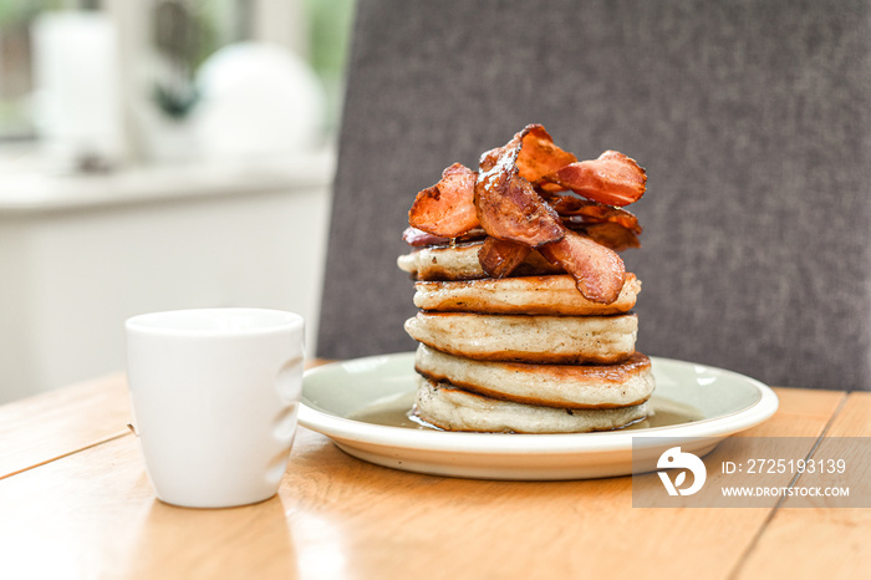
Estimate how far the white plate seen at (524,453) lies from the crispy bacon seen at (513,201) in the physical scene. Measure in mm. -> 115
For the log: distance between the white ceramic mug seen at (215,401) and the pancake seen at (544,380)? Measure in mm. -> 153
What's the camera's distance to the white ceramic mug? Measure in mm. -> 577
The crispy bacon seen at (513,201) — depth? Measure in mm. -> 627
Tell me the distance from the camera to the pancake seen at (544,380). Measure in mm. -> 634
please estimate depth for the white plate
Measure in mm. -> 598
Check: point (453,274) nearer than 1000 mm to camera? -> yes
